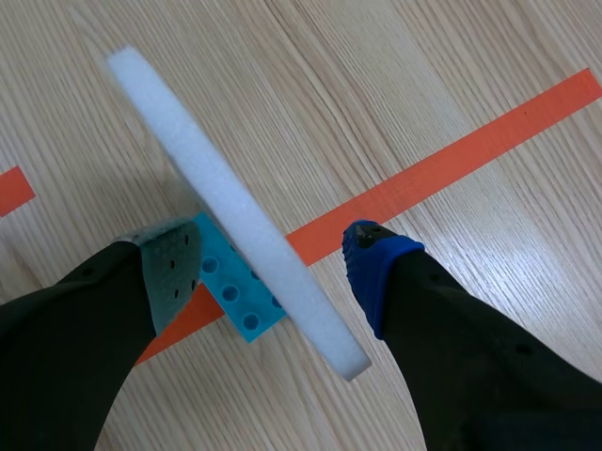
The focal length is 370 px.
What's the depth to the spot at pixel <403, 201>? 207 millimeters
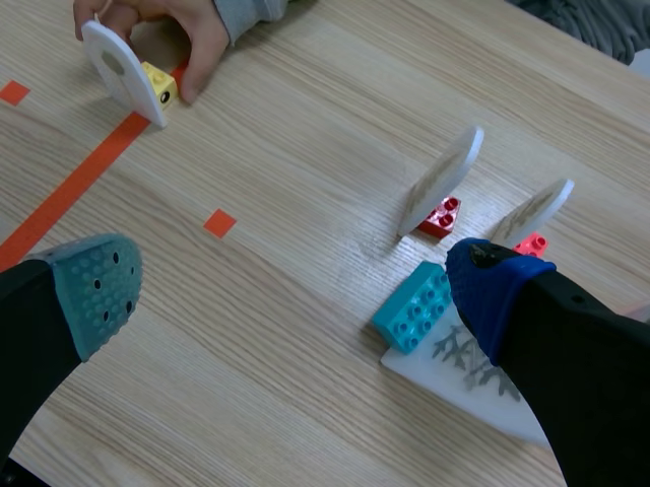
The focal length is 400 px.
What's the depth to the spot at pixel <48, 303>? 80 millimeters
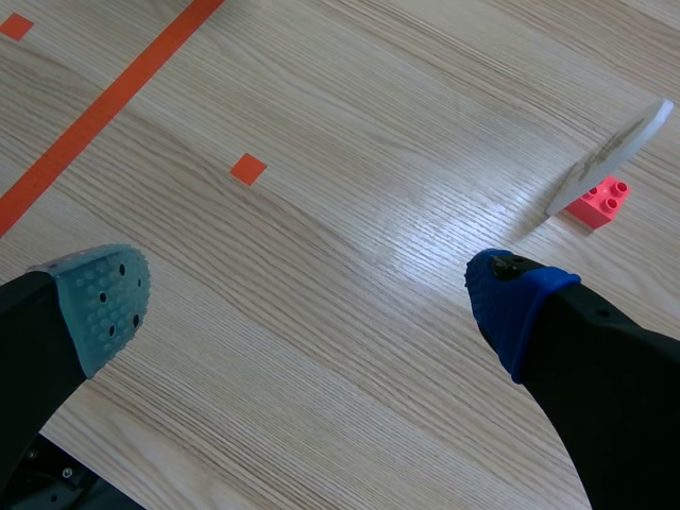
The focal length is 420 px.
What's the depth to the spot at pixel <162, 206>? 289 millimeters
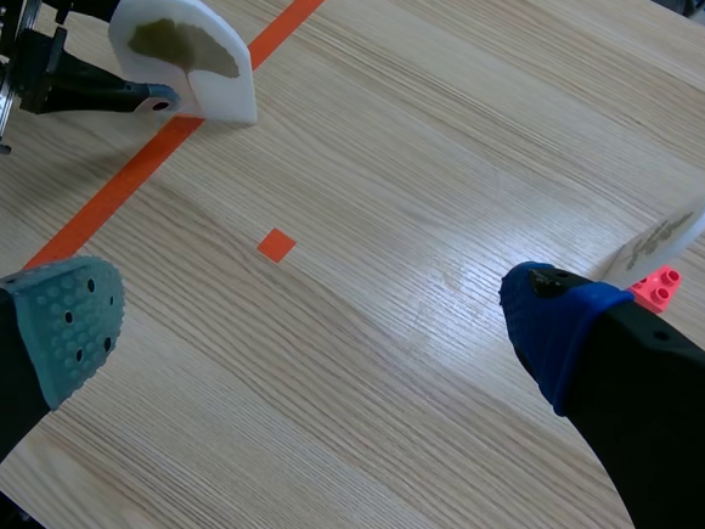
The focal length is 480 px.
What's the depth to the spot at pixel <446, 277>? 329 millimeters
